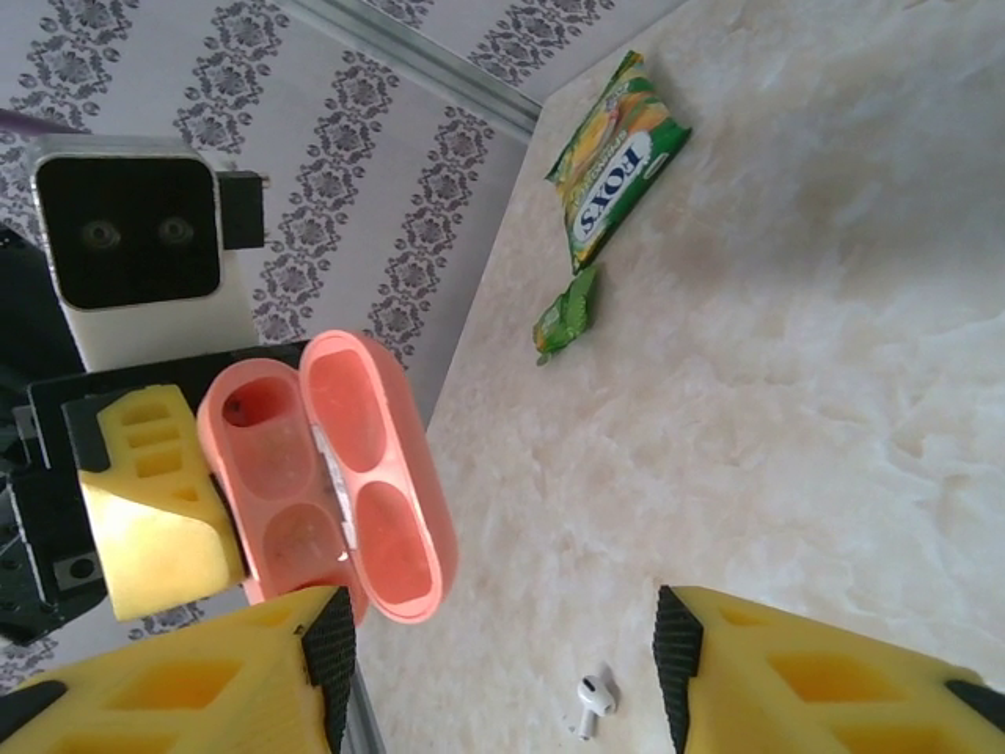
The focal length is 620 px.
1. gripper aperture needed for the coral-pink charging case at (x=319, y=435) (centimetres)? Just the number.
4.0
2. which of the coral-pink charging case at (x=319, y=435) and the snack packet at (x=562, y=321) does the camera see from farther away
snack packet
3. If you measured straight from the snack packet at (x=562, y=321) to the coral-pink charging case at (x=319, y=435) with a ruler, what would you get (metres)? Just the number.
0.369
